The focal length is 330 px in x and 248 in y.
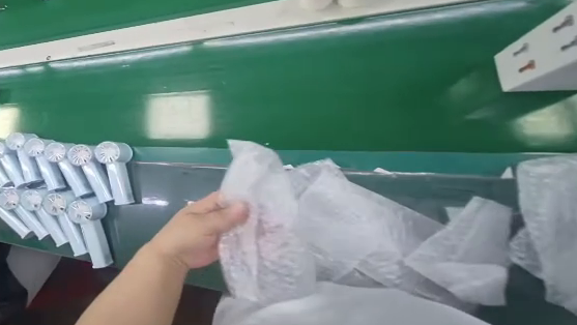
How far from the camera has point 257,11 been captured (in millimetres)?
647

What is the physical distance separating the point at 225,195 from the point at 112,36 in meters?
0.566

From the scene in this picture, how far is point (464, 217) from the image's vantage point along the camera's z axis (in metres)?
0.543

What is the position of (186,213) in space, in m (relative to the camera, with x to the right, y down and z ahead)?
(-0.102, 0.080, 0.391)

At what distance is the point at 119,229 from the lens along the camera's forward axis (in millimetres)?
637

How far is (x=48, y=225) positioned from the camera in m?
0.549

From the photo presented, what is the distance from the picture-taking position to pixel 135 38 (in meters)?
0.653

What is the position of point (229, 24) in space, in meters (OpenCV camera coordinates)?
(-0.085, -0.358, 0.659)

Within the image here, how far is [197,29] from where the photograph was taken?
2.143 feet

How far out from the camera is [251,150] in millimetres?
389

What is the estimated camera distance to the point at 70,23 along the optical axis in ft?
2.874

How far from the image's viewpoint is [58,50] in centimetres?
65.3

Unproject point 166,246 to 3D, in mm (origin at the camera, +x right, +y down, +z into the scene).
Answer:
(-118, 126, 369)
